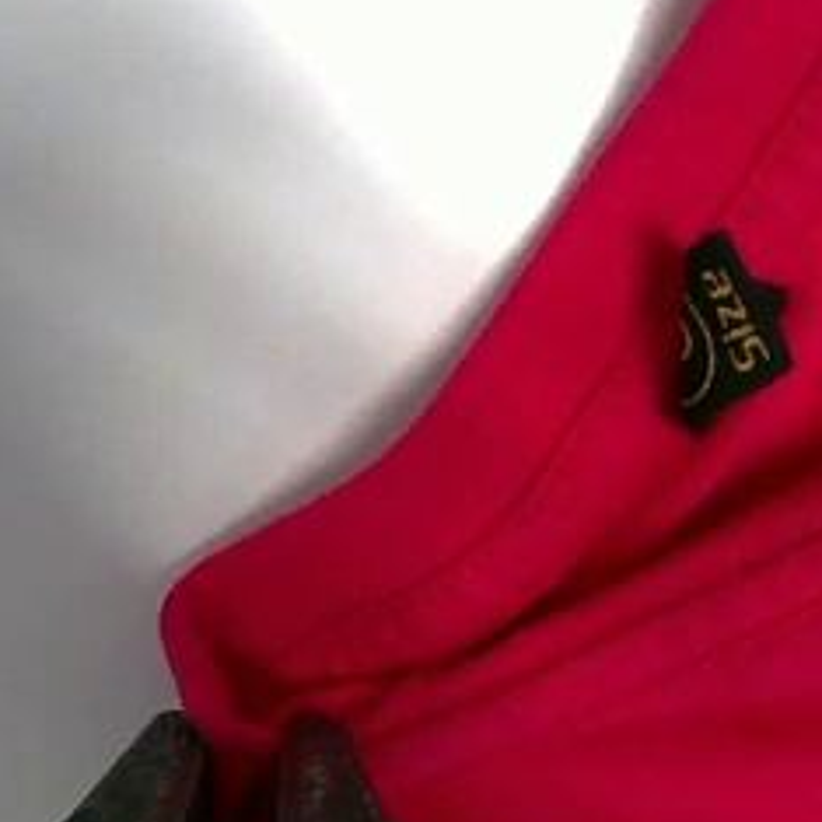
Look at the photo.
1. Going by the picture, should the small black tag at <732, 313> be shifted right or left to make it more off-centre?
right
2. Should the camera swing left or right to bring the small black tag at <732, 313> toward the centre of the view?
right
